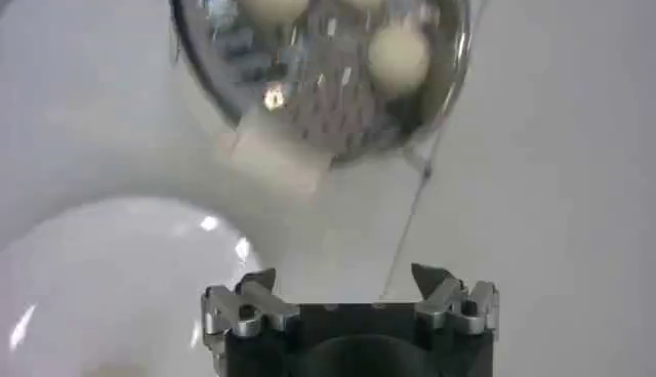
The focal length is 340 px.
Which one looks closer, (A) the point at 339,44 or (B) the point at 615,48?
(A) the point at 339,44

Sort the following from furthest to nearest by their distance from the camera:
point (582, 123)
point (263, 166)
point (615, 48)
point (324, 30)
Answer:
1. point (615, 48)
2. point (582, 123)
3. point (324, 30)
4. point (263, 166)

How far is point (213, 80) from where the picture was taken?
293mm

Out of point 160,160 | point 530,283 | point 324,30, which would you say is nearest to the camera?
point 324,30

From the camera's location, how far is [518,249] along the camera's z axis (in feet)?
2.415

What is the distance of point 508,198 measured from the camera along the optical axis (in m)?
0.727

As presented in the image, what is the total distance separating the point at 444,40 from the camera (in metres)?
0.379

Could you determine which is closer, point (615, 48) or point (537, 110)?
point (537, 110)

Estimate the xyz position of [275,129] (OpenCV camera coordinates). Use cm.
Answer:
(-4.5, -5.2, 27.1)

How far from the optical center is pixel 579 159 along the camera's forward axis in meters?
0.852

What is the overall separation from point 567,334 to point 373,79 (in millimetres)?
842

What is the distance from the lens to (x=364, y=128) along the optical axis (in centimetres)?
38.0

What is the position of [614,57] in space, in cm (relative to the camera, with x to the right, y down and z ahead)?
(81.0, -38.6, 94.1)

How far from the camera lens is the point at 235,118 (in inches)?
11.87

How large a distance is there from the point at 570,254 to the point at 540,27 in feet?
1.833

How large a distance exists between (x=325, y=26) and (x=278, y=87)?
0.091 metres

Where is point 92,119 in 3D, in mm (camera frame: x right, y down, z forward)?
(-271, -85, 378)

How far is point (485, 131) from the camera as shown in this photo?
697 millimetres

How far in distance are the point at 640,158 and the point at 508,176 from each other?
63.9 cm

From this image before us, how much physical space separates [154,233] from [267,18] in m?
0.273

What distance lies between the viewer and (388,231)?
0.582 m

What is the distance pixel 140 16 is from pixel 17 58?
0.440 ft
